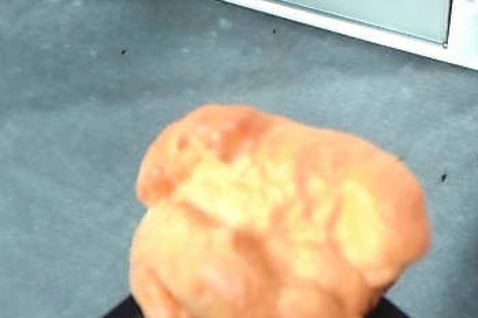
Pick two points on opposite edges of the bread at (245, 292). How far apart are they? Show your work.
True span ≈ 4.2 cm
Edges: (131, 292), (384, 292)
Span in the image = 384 − 131 = 253 px
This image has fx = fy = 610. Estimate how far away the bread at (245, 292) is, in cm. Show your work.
Depth = focal length × true span / span in the image = 610 × 4.2 / 253 = 10.1 cm
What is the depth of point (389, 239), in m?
0.097
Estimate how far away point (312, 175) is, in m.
0.100
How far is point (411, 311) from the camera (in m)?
0.290
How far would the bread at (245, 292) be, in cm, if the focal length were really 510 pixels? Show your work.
Depth = focal length × true span / span in the image = 510 × 4.2 / 253 = 8.5 cm
